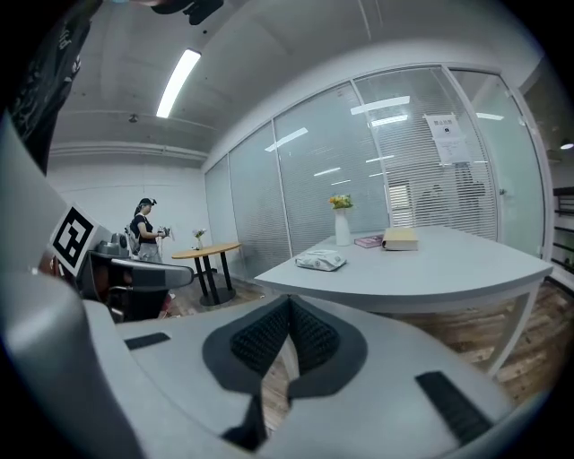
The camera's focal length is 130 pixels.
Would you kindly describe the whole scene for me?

This is a wide, fisheye view of an indoor room with glass partitions, blinds and bright ceiling lights. A white table in front holds a vase of flowers, a soft-looking packet and some book-like items, while a person stands near a small wooden-topped table further back. Dark gripper jaws appear at the bottom of the view.

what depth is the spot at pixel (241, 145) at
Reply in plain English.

It's roughly 6.6 feet from the lens.

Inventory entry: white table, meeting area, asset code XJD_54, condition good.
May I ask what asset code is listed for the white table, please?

XJD_54

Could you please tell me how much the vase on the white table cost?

I'm sorry, but I can't tell its price from the photo.

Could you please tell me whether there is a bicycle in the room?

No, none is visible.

